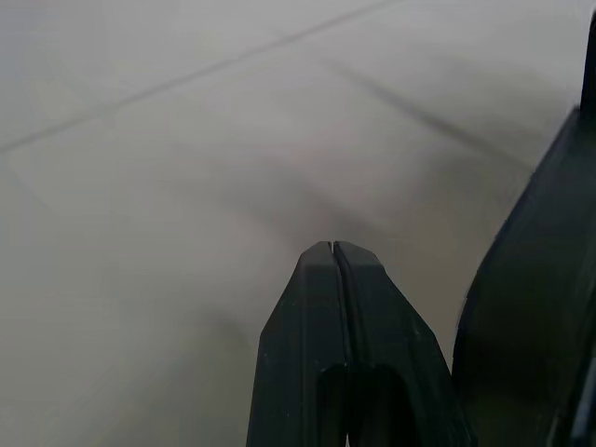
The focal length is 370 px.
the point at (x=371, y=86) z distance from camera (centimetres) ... 22.9
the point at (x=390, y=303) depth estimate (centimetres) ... 6.7
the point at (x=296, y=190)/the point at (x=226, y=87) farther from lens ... point at (x=226, y=87)
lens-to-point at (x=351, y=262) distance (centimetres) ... 7.5
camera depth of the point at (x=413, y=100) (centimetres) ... 22.4
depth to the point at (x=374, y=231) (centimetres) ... 15.1
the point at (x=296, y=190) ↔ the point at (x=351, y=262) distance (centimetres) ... 9.2
